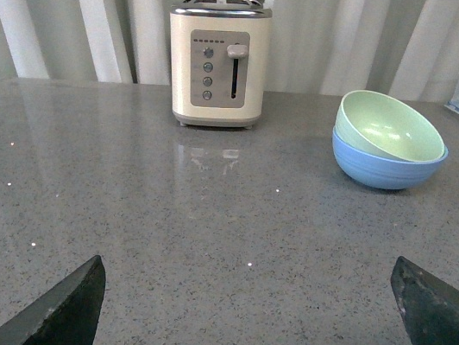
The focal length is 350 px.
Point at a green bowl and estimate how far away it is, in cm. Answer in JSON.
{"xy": [377, 124], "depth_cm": 47.7}
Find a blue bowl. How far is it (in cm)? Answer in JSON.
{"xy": [374, 171], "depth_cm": 39.1}
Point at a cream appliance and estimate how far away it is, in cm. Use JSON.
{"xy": [219, 35], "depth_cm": 48.4}
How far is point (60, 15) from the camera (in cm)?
76.1
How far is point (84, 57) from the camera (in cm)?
80.1
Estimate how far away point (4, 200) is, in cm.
38.4
